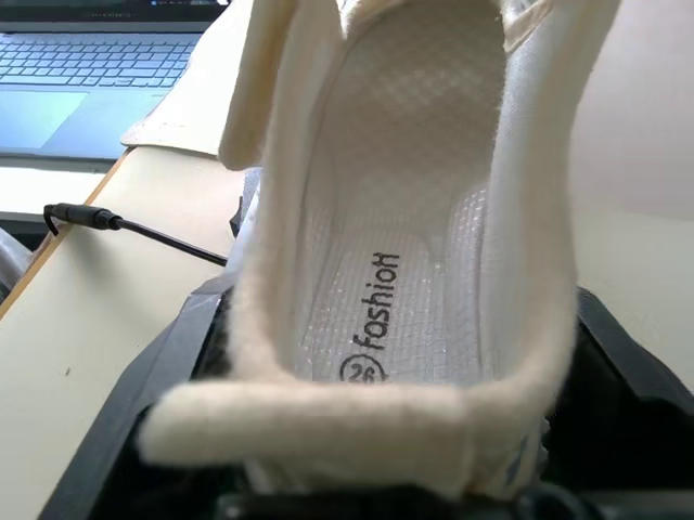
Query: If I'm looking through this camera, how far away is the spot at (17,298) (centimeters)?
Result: That's 21.0 cm.
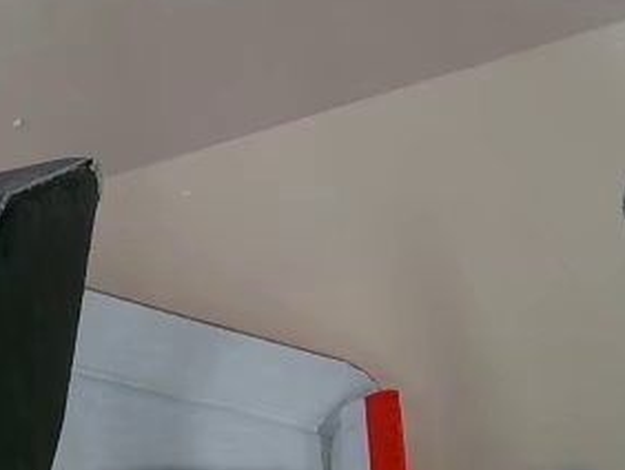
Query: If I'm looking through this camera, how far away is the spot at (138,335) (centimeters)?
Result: That's 22.8 cm.
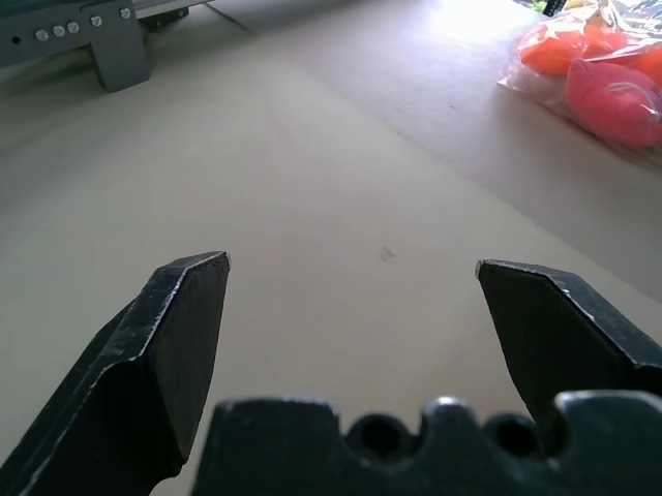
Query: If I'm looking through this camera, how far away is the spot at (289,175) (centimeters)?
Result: That's 29.2 cm.
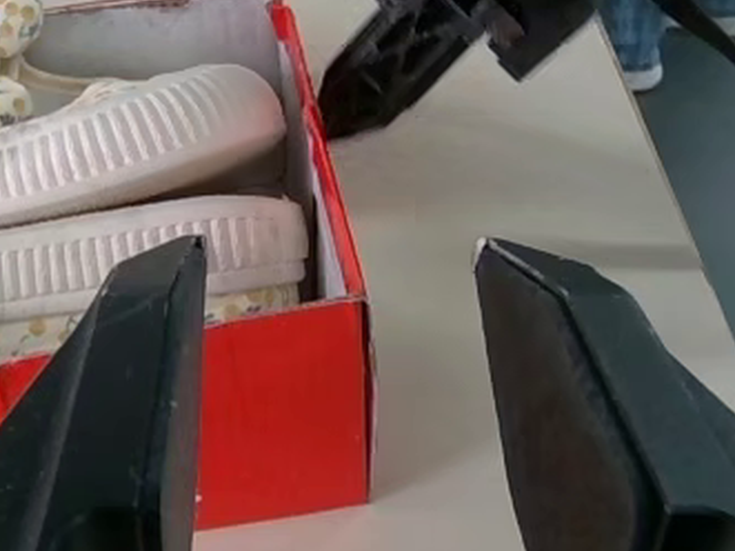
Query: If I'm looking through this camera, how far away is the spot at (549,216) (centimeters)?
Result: That's 32.5 cm.
